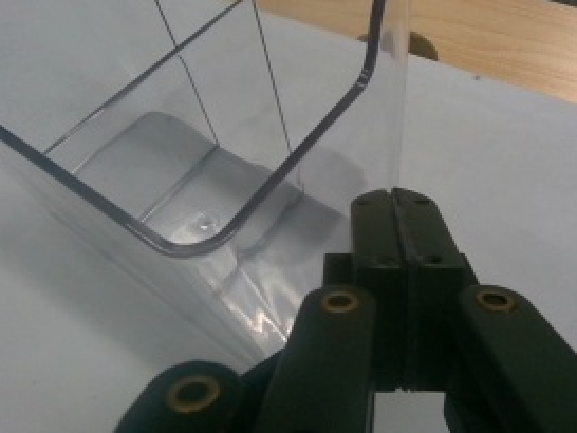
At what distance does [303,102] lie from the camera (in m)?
0.201

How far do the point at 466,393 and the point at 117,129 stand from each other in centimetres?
18.5

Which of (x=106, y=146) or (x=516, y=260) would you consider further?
(x=106, y=146)

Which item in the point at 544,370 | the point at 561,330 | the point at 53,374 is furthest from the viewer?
the point at 53,374

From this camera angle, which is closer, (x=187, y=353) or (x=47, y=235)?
(x=187, y=353)

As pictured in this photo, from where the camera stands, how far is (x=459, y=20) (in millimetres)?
241

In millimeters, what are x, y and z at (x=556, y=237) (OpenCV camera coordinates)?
(91, 7, 145)

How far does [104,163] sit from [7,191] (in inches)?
1.49

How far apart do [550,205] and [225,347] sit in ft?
0.388

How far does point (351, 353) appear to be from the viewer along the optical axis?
0.199ft

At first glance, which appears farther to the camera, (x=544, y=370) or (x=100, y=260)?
(x=100, y=260)

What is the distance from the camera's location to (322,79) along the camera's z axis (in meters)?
0.205

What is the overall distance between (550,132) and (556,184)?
0.084ft

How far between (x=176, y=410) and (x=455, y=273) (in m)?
0.047

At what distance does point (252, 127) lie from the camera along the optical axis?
0.197 m

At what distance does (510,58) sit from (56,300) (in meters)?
0.226

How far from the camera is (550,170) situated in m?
0.159

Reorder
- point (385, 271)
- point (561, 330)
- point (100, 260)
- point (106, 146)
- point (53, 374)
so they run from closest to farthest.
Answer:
point (385, 271) < point (561, 330) < point (53, 374) < point (100, 260) < point (106, 146)

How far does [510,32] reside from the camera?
0.753 feet

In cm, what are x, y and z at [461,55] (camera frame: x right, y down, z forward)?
(9.0, -8.4, 22.7)

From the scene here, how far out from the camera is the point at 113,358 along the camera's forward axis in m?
0.152

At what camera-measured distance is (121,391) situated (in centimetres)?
14.5

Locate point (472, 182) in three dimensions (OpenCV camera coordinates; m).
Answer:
(0.068, -0.013, 0.163)
